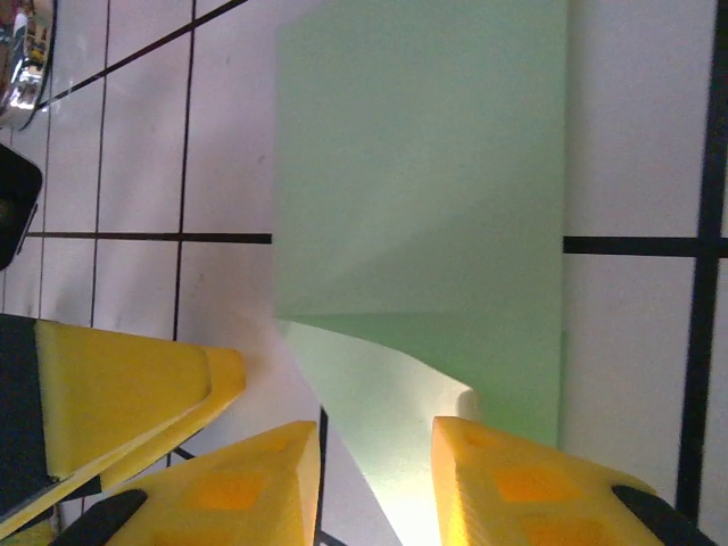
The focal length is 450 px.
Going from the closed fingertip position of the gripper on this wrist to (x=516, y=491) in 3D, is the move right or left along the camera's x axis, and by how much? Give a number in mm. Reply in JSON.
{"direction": "right", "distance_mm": 22}

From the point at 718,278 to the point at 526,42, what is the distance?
0.070 meters

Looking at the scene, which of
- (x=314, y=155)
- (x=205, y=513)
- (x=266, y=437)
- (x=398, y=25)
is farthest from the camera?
(x=314, y=155)

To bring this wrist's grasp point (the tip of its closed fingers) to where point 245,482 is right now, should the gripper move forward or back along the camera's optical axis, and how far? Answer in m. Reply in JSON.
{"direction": "back", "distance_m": 0.023}

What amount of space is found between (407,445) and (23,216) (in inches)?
6.37

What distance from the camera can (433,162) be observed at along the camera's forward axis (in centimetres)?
12.7

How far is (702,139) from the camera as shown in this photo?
0.089m

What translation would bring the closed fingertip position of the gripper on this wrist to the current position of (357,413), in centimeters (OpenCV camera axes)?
(-0.4, 0.9, 4.9)

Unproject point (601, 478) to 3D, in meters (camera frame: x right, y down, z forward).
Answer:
(0.034, 0.029, 0.064)

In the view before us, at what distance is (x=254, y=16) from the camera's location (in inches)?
7.13

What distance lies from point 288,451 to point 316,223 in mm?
93

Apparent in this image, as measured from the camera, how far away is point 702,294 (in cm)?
8.8

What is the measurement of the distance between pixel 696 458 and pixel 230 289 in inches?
6.27

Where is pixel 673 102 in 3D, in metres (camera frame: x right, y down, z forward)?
(0.064, -0.036, 0.092)

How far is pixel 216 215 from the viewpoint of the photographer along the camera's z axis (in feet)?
0.637

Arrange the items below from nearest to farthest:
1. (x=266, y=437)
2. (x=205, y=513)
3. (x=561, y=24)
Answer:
(x=205, y=513)
(x=266, y=437)
(x=561, y=24)

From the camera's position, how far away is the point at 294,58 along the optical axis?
16.5 centimetres

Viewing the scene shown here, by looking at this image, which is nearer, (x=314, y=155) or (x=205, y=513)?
(x=205, y=513)

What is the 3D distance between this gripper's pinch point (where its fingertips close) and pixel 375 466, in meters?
0.050

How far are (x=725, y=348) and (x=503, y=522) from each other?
0.206 feet

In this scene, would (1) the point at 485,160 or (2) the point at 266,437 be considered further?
(1) the point at 485,160

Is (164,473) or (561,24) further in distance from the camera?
(561,24)

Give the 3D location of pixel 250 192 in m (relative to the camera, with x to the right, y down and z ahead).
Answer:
(-0.045, -0.034, 0.179)

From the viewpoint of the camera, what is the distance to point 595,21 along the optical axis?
101 millimetres

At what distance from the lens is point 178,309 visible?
21.2 centimetres

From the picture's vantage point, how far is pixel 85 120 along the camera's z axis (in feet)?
0.954

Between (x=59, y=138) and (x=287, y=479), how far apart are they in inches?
13.91
